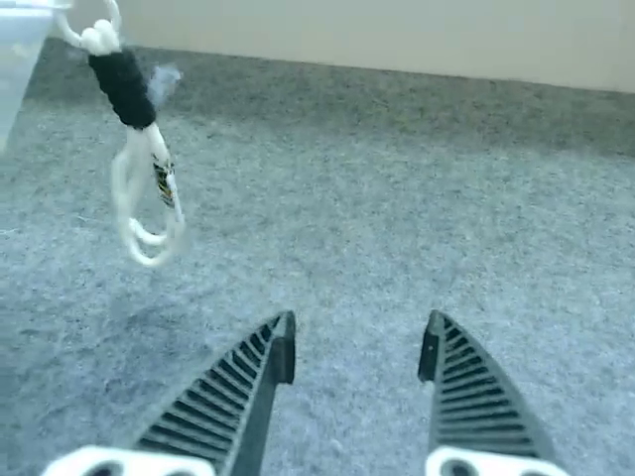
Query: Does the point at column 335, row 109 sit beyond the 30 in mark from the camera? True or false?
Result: false
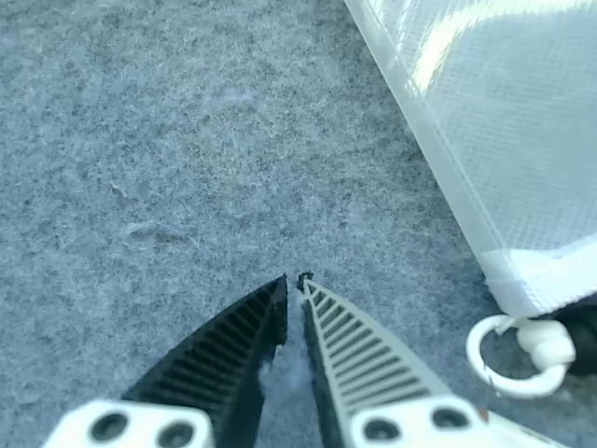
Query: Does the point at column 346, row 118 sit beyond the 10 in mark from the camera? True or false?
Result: false
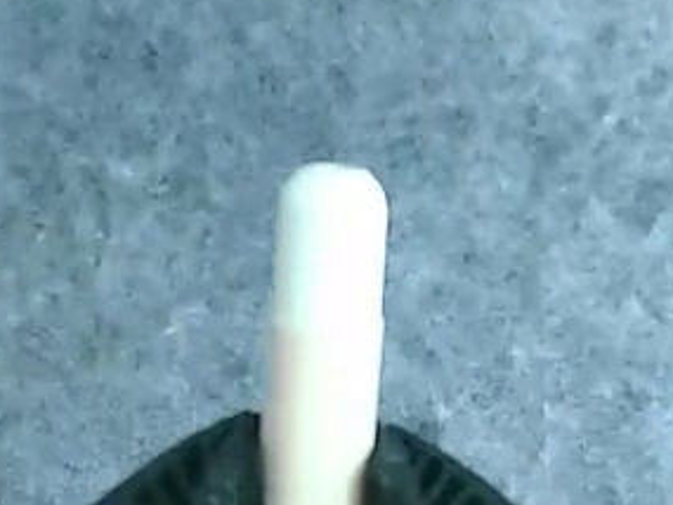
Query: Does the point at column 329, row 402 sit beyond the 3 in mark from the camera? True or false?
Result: true
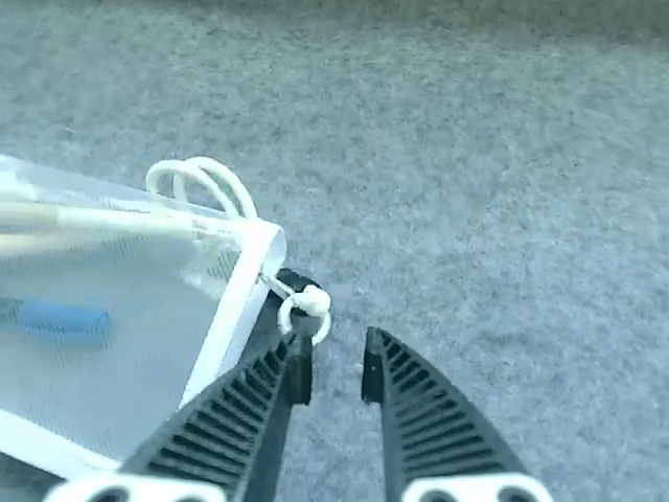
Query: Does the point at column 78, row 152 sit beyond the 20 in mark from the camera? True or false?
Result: false
